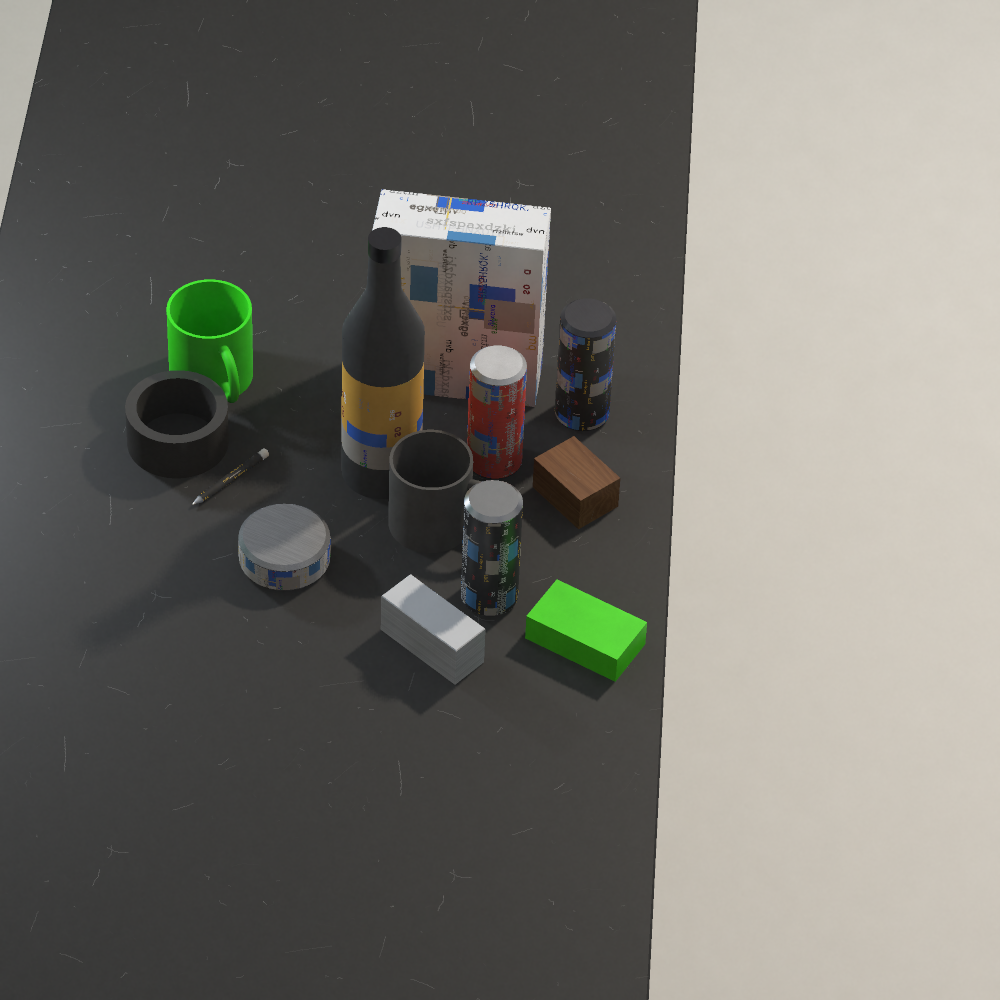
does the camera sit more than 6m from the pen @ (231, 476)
No
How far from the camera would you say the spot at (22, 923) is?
3.32m
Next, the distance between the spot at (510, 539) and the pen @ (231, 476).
0.32m
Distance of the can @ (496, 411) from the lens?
3.63m
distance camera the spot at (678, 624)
4.62m
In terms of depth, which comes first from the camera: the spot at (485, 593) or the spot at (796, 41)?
The spot at (485, 593)
